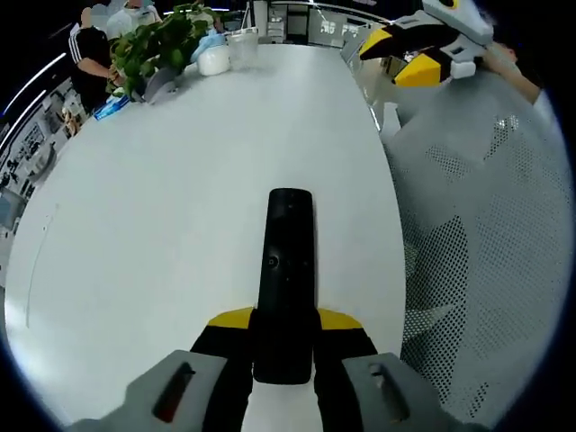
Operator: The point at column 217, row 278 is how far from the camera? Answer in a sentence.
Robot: I'd say 5 inches.
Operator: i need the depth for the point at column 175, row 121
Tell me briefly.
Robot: About 10 inches from the camera.
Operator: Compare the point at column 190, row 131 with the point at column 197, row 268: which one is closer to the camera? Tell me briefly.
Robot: the point at column 197, row 268
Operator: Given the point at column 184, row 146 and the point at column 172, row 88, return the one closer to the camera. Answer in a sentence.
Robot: It's the point at column 184, row 146.
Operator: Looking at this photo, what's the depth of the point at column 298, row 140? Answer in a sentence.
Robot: Its depth is about 9 inches.
